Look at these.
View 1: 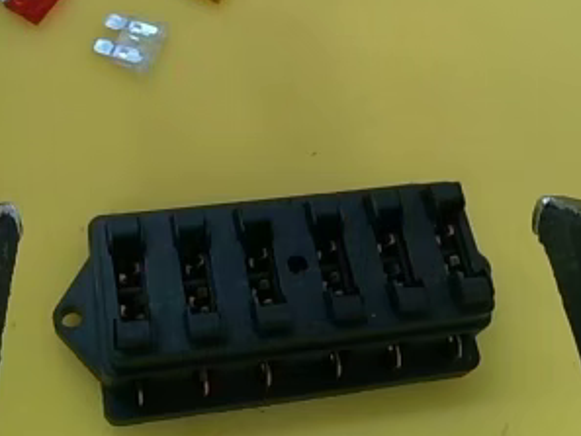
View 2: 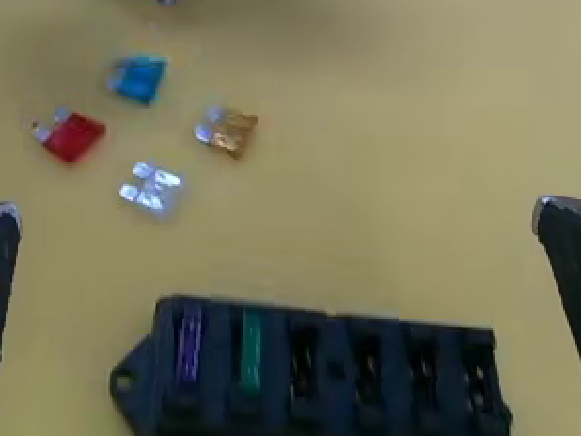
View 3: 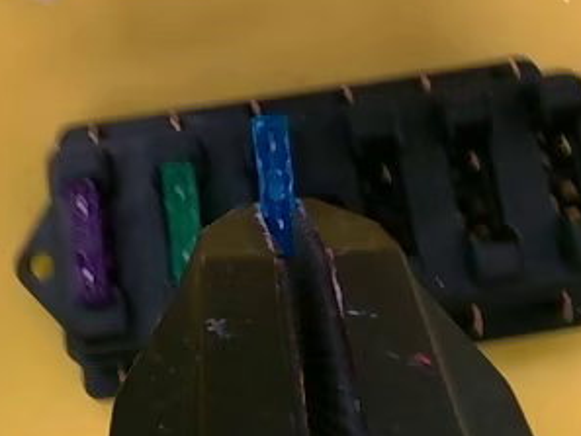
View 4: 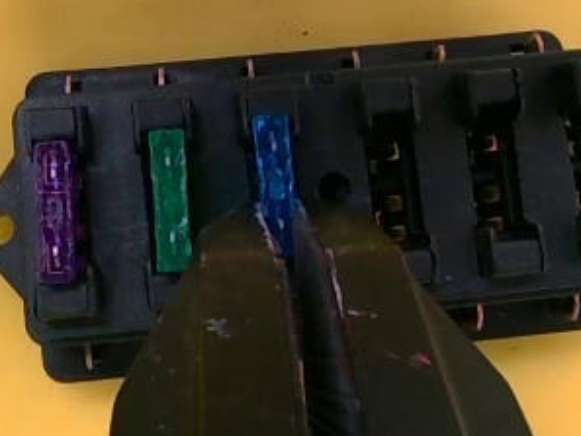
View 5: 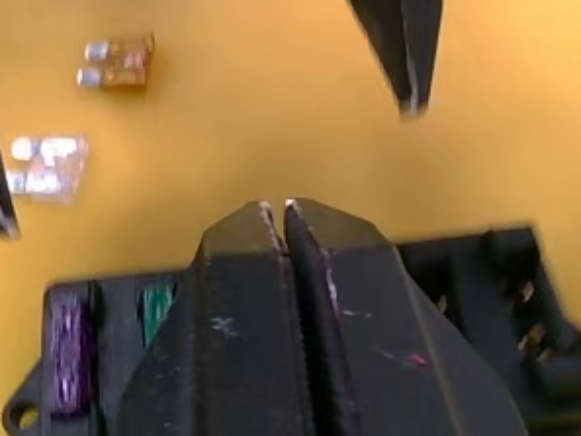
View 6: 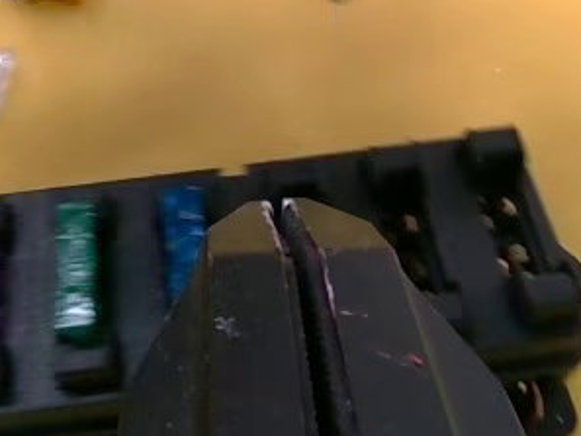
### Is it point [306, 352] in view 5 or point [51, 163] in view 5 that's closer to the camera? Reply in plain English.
Point [306, 352] in view 5 is nearer the lens.

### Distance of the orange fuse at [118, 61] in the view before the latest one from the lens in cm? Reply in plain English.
The depth is 18.9 cm.

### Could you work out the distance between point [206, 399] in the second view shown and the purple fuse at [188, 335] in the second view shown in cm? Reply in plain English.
About 1.8 cm.

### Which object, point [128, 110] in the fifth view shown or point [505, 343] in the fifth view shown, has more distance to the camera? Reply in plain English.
Point [128, 110] in the fifth view shown sits farther back.

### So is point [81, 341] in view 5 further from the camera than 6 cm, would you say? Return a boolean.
True

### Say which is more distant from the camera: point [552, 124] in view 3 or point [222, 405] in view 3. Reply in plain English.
Point [552, 124] in view 3 is the more distant one.

